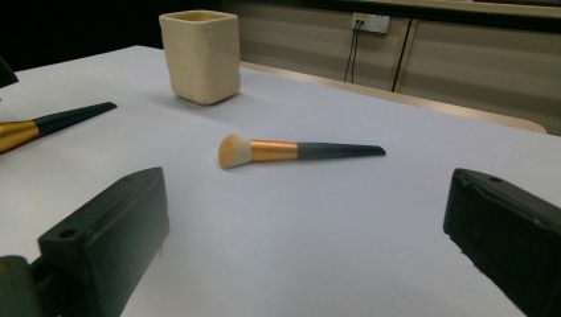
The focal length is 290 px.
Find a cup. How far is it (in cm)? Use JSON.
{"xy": [200, 56], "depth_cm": 35.5}
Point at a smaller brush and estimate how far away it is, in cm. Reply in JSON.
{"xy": [291, 151], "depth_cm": 28.7}
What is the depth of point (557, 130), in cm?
125.6
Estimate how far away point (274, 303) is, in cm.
17.0
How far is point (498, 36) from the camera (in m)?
1.18
